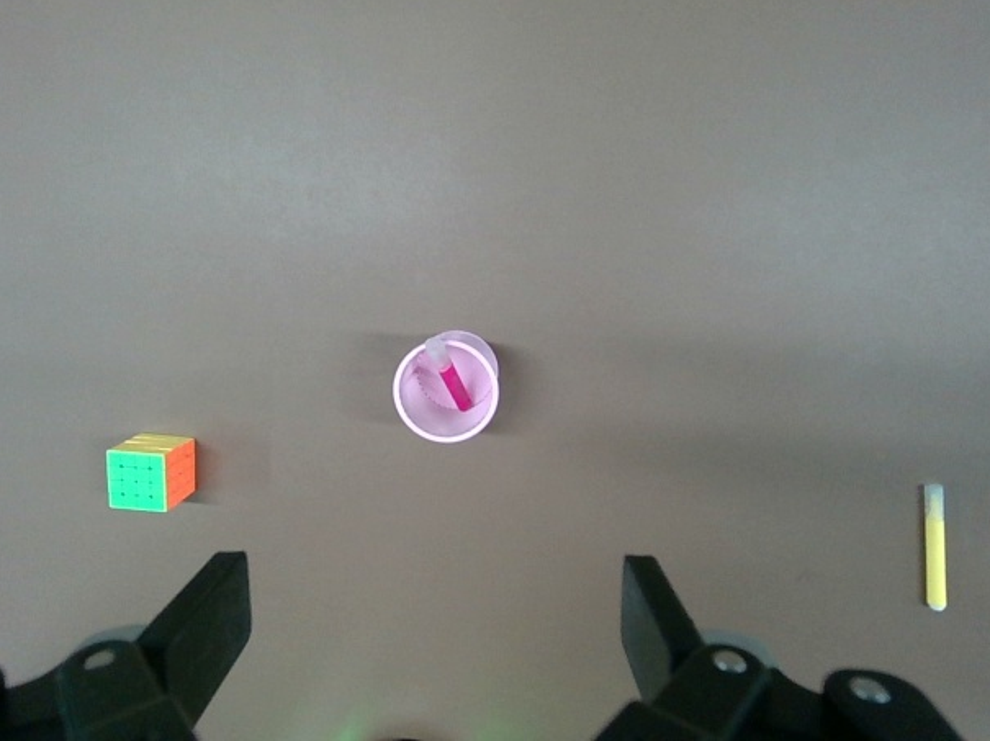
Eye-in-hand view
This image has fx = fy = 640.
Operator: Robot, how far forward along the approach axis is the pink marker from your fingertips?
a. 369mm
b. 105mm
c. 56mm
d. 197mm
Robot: a.
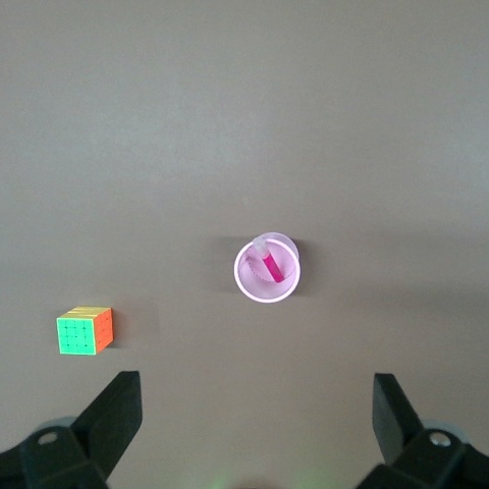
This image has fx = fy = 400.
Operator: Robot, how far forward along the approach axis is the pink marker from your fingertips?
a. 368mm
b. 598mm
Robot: a.
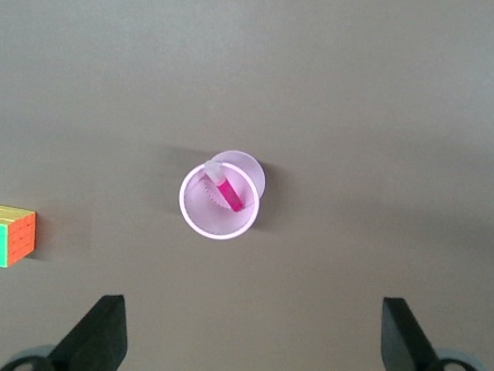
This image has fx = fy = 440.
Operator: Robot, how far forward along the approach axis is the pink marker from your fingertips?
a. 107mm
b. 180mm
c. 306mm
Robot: c.
